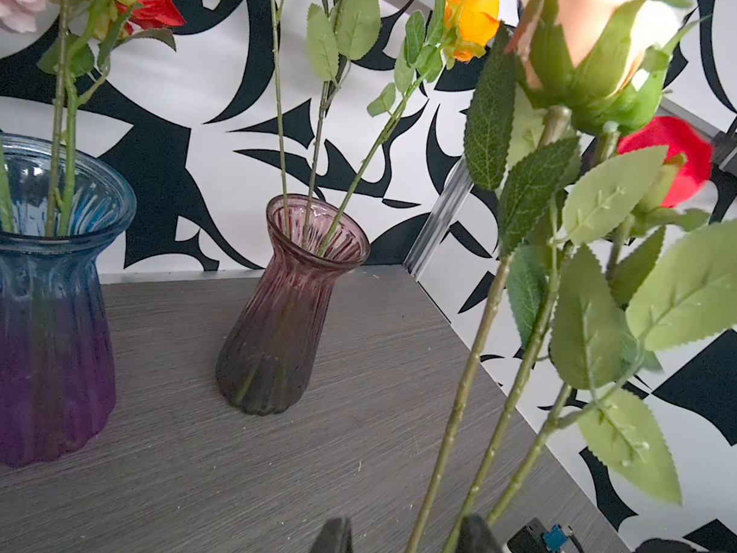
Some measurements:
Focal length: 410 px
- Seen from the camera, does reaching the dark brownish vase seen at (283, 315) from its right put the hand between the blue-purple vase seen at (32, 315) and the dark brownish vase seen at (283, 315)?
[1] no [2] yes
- [1]
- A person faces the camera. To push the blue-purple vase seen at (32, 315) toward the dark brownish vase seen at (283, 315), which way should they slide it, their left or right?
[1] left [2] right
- [1]
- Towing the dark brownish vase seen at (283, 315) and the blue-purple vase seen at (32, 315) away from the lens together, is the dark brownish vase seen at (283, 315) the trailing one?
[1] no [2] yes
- [1]
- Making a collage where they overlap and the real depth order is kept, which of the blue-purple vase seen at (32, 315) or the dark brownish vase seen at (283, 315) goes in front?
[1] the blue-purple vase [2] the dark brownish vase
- [1]
